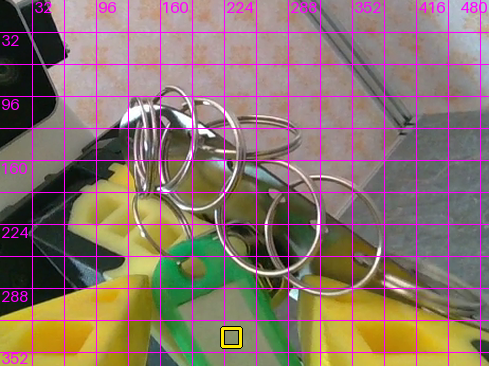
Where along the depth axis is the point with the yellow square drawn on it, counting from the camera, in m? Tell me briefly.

Around 0.084 m.

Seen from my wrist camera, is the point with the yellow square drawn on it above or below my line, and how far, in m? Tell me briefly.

Target offset 0.001 m down.

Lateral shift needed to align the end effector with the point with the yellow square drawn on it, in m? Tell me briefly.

Roughly 0.001 m right.

